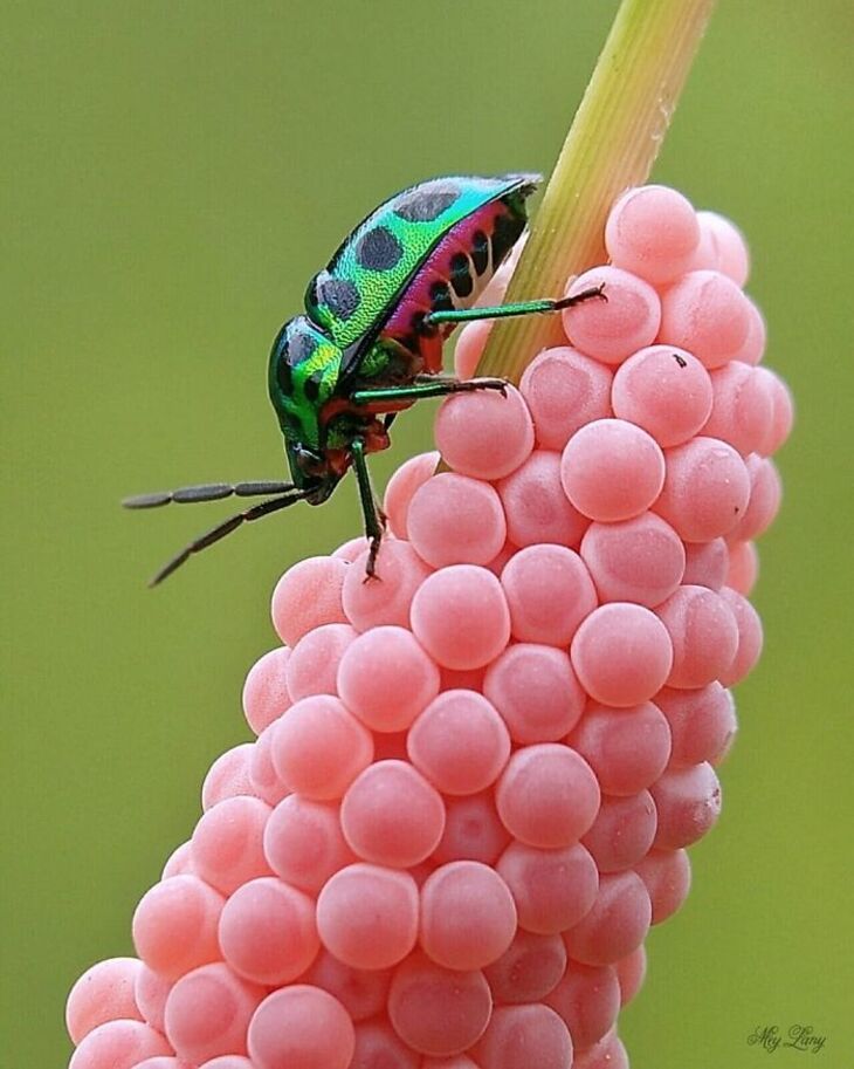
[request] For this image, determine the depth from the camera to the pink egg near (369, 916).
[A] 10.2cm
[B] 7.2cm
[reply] B
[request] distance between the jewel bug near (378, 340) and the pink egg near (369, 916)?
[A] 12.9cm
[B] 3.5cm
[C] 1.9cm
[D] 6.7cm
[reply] C
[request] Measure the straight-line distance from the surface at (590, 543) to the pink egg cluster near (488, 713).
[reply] 0.6cm.
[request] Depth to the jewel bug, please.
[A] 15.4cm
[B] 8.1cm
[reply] B
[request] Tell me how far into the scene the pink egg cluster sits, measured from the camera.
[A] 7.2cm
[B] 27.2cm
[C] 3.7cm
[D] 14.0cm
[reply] A
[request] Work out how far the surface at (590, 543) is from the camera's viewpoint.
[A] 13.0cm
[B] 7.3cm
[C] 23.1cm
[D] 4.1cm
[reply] B
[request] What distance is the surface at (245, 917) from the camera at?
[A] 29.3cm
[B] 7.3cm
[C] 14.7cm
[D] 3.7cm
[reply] B
